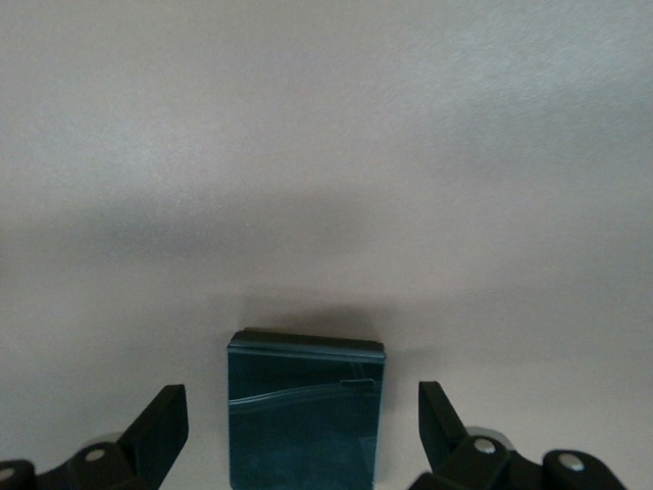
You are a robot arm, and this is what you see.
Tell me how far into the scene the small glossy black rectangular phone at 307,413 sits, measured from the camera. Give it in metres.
0.184 metres
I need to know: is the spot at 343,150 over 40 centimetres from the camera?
no
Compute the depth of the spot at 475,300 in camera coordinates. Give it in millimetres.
181 millimetres
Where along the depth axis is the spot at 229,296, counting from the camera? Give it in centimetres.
19.0 centimetres
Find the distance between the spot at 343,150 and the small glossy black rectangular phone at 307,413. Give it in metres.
0.121 metres
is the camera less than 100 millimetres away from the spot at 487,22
no
